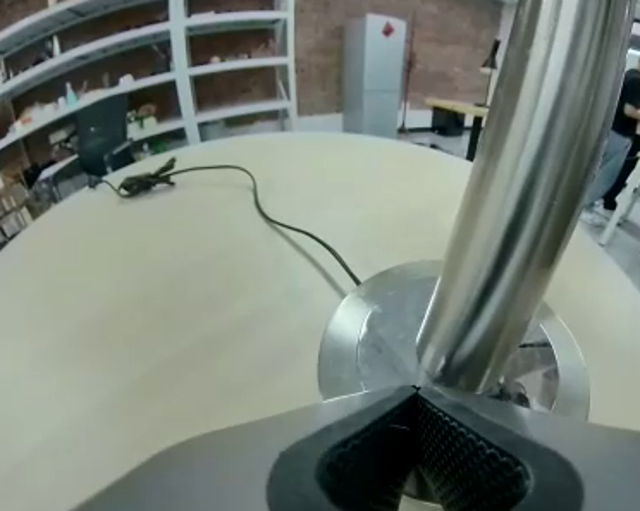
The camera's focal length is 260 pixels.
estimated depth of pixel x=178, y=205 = 359 mm
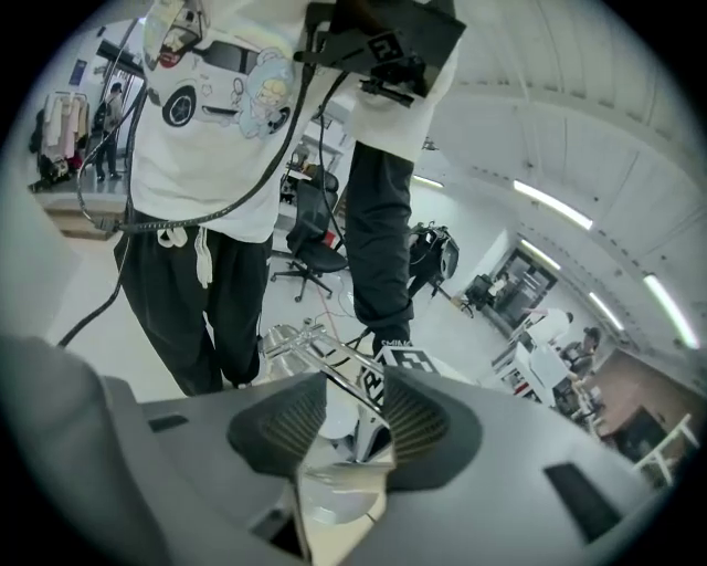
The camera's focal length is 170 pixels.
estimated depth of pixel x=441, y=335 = 2401 mm
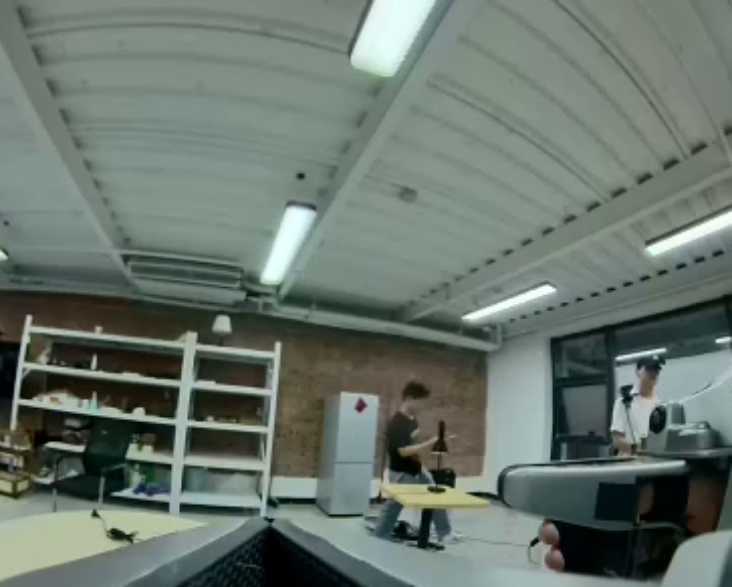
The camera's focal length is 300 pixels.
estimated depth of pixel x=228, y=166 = 1975 mm
